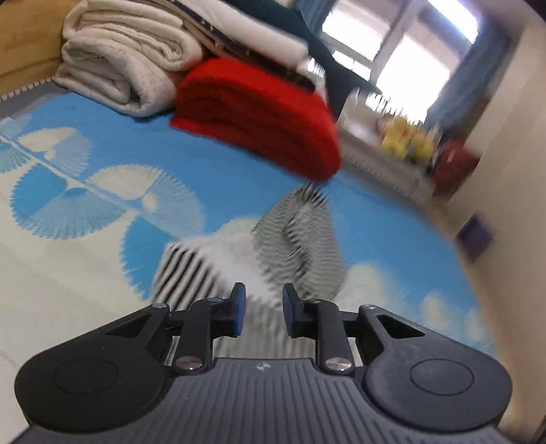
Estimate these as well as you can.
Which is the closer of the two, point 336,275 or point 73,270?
point 73,270
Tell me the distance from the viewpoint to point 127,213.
around 0.427 metres
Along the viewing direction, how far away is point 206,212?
around 0.523 metres
